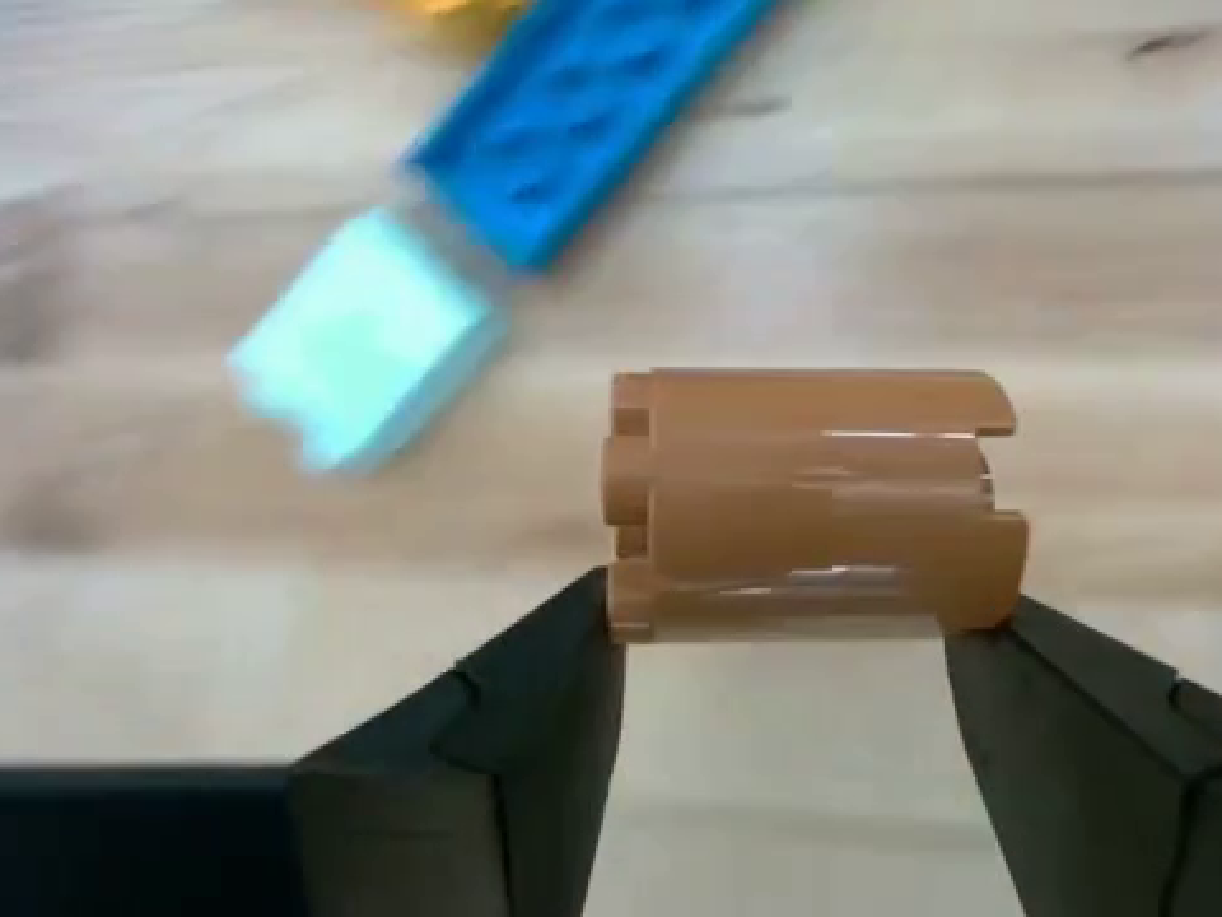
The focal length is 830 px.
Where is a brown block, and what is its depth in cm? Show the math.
Pixel: (815, 500)
Edges: (602, 508), (994, 497)
Apparent span = sqrt((994 - 602)^2 + (508 - 497)^2) = 392 px
Physical span: about 4.0 cm
Depth = focal length * physical span / apparent span = 830 * 4.0 / 392 = 8.5 cm
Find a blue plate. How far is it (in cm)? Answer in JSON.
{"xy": [589, 115], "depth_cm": 15.1}
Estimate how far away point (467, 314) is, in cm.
15.4
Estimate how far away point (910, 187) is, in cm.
15.3
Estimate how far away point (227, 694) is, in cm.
17.4
